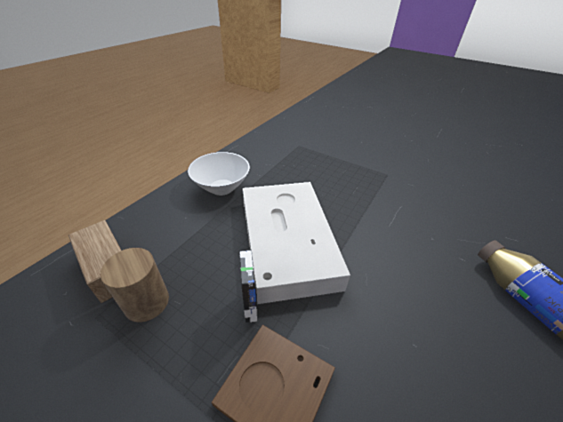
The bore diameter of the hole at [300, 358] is 0.3 inches.
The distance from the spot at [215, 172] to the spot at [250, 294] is 11.7 inches.
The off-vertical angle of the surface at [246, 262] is 90°.
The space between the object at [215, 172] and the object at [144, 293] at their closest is 6.2 inches.
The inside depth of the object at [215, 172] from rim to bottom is 1.6 inches.
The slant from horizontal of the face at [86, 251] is 0°.
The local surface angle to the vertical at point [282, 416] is 90°.
